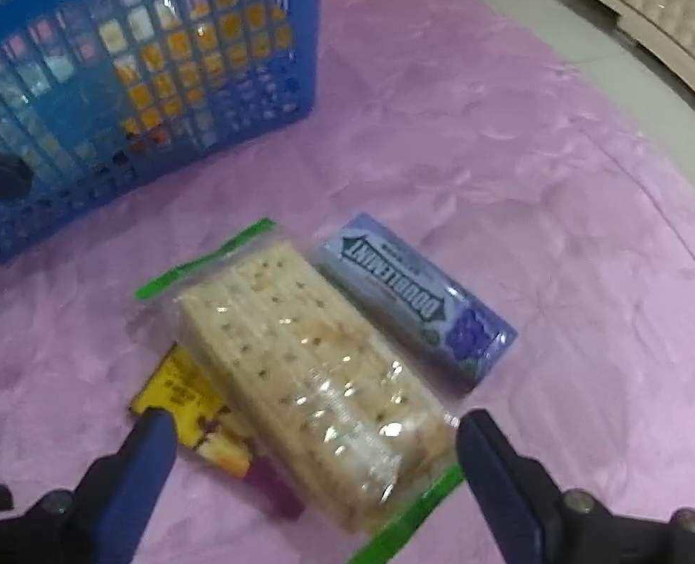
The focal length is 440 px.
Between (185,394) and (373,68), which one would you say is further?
(373,68)

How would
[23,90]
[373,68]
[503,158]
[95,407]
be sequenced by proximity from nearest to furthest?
[23,90]
[95,407]
[503,158]
[373,68]

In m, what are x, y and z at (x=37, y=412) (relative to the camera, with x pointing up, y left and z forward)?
(-0.057, 0.137, 0.150)

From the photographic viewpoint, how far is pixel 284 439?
0.417 ft

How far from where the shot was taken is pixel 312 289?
15.7 cm

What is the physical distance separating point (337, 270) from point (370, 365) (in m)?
0.039

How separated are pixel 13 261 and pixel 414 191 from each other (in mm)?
216

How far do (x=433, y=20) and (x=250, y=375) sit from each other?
11.06 inches

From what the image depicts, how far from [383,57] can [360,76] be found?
0.027 metres

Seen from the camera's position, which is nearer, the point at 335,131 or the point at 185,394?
the point at 185,394

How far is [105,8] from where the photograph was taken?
110 mm

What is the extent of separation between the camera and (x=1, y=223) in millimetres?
165

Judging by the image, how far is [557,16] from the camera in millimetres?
1094

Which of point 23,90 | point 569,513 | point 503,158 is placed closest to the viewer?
point 569,513

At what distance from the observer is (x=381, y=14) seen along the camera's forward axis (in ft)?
0.915

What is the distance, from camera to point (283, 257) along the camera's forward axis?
0.164 m

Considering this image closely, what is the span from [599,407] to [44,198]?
0.268 meters

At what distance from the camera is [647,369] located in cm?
15.7

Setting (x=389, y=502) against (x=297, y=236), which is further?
(x=297, y=236)

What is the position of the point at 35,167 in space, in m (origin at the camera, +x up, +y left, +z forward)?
(0.053, 0.137, 0.152)

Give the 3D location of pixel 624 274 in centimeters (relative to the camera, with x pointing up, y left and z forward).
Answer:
(0.5, -13.3, 17.8)

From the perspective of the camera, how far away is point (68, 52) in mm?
116

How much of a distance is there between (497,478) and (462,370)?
0.057 meters
